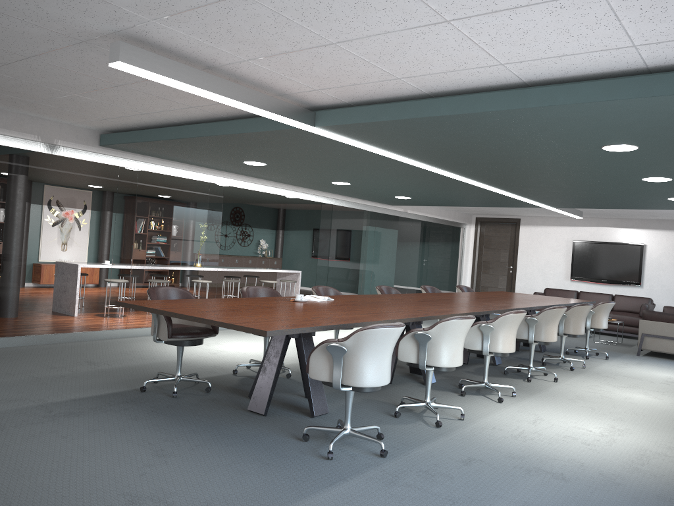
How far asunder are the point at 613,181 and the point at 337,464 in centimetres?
423

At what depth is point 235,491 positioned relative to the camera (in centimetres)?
270

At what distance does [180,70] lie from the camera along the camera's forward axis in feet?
10.9

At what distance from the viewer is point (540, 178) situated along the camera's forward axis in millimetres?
5969

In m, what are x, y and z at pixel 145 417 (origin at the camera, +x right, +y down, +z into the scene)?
(-1.21, 1.04, 3.70)

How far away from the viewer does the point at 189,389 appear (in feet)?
14.7

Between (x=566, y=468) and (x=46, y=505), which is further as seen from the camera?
(x=566, y=468)

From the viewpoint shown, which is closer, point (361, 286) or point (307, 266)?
point (361, 286)

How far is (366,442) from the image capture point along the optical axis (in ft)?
11.6

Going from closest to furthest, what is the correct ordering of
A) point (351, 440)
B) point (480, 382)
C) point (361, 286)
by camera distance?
1. point (351, 440)
2. point (480, 382)
3. point (361, 286)

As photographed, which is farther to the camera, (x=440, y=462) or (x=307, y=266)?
(x=307, y=266)

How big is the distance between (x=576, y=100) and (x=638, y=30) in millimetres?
643

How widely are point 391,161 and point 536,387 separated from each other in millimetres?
2544

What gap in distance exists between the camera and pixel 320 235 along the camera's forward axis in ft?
30.1

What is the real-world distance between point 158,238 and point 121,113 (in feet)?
6.59

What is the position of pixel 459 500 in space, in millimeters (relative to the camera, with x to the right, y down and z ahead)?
(586, 1180, 2786)

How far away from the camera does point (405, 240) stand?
11248 mm

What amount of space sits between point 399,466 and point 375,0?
2340mm

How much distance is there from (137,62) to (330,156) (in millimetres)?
2657

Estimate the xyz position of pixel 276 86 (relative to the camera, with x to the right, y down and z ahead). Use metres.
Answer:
(-0.40, -1.10, 3.85)

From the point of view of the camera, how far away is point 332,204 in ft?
30.8

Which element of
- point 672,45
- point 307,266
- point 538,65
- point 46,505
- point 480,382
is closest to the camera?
point 46,505

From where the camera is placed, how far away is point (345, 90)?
151 inches
